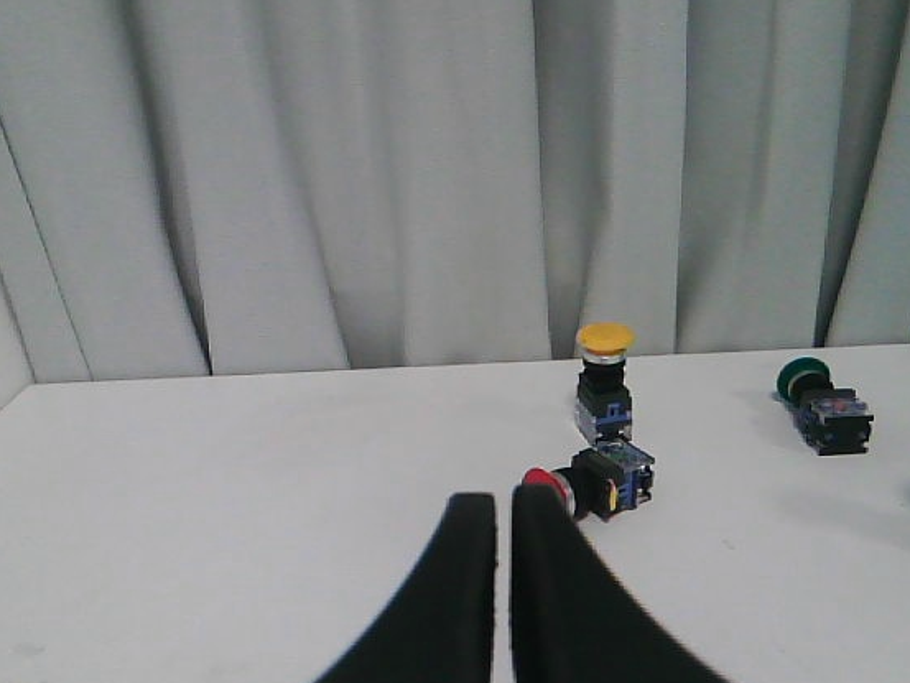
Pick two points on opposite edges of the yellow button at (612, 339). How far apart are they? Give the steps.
Real span: about 3.6 cm
Opposite edges: (578, 339), (634, 339)
Span in pixels = 634 - 578 = 56 px
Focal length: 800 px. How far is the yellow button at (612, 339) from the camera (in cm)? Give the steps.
Distance = focal length * real span / span in pixels = 800 * 3.6 / 56 = 51.4 cm
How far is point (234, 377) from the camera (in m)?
0.677
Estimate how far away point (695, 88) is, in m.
0.601
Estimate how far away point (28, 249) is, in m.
0.623
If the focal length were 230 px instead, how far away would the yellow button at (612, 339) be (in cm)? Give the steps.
Distance = focal length * real span / span in pixels = 230 * 3.6 / 56 = 14.8 cm
